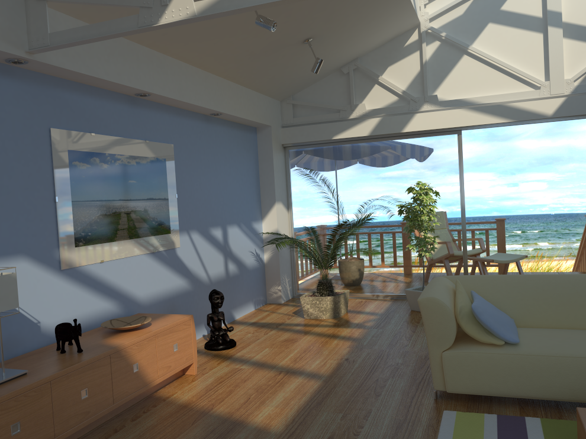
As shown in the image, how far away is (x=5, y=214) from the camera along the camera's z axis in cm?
311

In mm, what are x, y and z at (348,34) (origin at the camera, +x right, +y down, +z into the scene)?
(592, -1962, 5547)

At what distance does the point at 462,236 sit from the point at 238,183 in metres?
2.68

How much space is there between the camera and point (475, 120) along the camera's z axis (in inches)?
232

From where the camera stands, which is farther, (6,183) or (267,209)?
(267,209)

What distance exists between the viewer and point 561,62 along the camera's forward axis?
18.3ft

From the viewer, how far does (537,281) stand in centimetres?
364

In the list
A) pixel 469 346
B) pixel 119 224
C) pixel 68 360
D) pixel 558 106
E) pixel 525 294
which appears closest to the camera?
pixel 68 360

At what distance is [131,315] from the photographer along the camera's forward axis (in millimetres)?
4141

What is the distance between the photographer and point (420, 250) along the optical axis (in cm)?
569

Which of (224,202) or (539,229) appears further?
(539,229)

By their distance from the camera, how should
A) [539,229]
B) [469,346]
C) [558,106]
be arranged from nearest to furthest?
[469,346], [558,106], [539,229]

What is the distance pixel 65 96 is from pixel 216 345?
237 centimetres

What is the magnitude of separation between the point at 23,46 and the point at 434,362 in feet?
10.1

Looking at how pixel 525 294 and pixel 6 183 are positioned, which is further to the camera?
pixel 525 294

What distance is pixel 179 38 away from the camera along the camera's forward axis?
4.21m

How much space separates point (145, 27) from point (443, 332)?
7.93 ft

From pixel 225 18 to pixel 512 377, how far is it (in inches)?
131

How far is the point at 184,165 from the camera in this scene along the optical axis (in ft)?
16.3

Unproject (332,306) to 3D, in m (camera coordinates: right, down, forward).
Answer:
(0.42, 0.92, 5.55)

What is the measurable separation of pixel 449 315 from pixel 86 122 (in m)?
2.80

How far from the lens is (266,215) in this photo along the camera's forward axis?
6534mm

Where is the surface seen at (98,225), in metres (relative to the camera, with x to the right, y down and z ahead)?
(-1.42, 0.05, 3.83)
